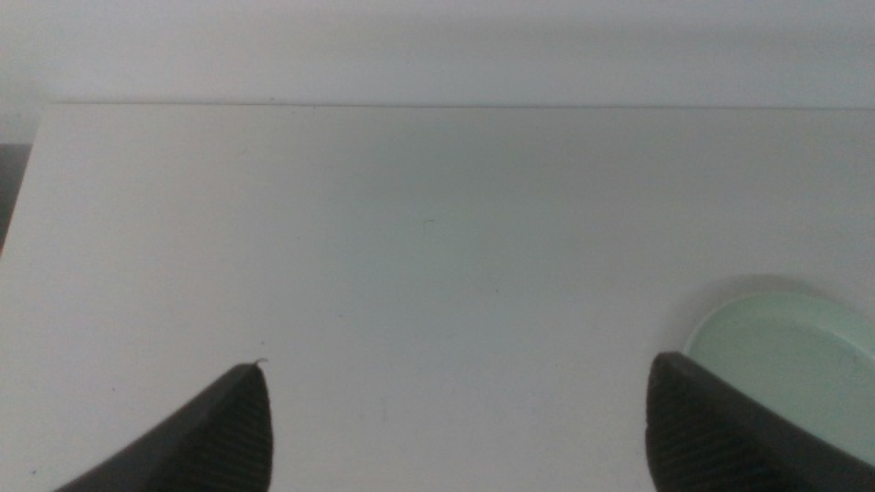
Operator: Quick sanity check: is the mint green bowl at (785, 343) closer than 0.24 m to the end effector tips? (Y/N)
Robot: N
